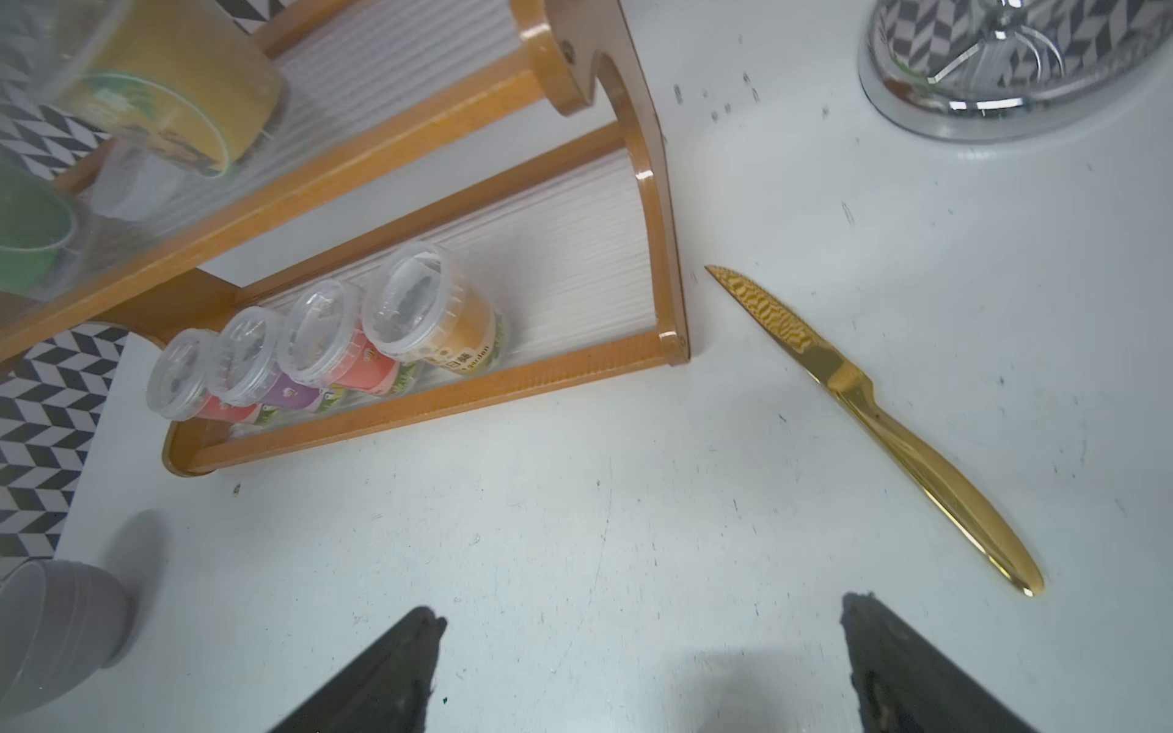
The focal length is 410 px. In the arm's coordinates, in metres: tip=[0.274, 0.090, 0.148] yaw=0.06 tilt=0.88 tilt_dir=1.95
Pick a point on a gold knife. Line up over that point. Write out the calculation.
Gold knife: at (876, 413)
Spot straight below the gripper: (704, 576)
Offset right in the image ≈ 0.092 m
Offset up in the image ≈ 0.075 m
Image right, in the arm's axes = (cos(yaw), sin(yaw)) = (cos(0.06), sin(0.06)) = (0.998, 0.060)
Image up, in the arm's axes = (-sin(yaw), cos(yaw)) = (-0.060, 0.998)
Move = offset right * image right + offset up * image up = 0.092 * (0.998, 0.060) + 0.075 * (-0.060, 0.998) = (0.087, 0.080) m
Target = tip + move = (0.274, 0.090) + (0.087, 0.080) = (0.361, 0.170) m
Distance to move = sqrt(0.087^2 + 0.080^2) = 0.118 m
Lined up before moving (within 0.02 m)? 0.118 >= 0.02, so no
